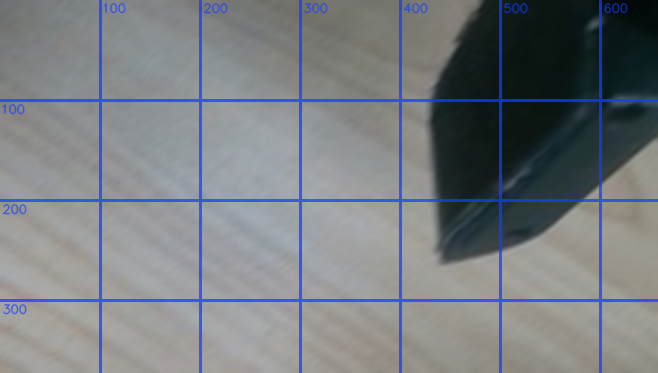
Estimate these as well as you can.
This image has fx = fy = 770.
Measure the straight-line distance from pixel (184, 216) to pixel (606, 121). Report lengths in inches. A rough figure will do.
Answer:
3 inches
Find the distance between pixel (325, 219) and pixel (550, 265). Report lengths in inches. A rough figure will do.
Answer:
2 inches
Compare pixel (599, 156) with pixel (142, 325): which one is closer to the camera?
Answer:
Pixel (599, 156)
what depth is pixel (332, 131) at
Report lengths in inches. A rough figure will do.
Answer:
5 inches
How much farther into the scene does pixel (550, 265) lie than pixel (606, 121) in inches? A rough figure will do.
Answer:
3 inches
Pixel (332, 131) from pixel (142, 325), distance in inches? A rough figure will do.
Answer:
2 inches
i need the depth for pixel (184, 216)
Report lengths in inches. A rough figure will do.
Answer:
5 inches
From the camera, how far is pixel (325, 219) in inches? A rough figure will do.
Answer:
5 inches
